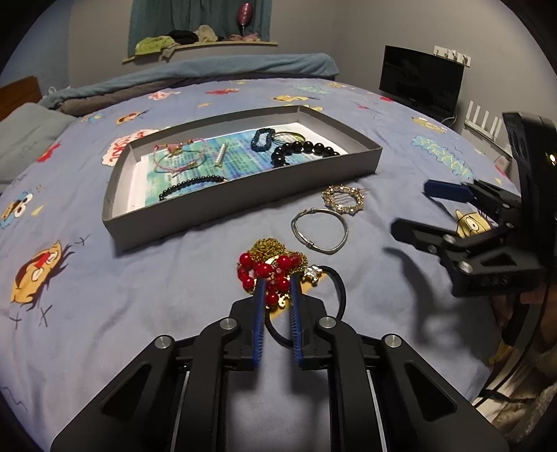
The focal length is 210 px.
Guess how far the spot at pixel [412, 283] is from the lens. Answer in a sentence.
It's about 5.3 inches away.
Does the camera see the spot at pixel [329, 133] at a greater distance than the spot at pixel [278, 265]?
Yes.
Measure the spot at pixel [412, 283] to the spot at pixel [329, 133], straight line. Tell me briefly.
Looks like 9.7 inches.
What's the extra depth of the spot at pixel [291, 114] beyond the spot at pixel [143, 334]? Tell me briefly.
9.3 inches behind.
So how far away from us is the spot at pixel [304, 349] in this picture? Tell me briefly.
Depth: 2.6 inches.
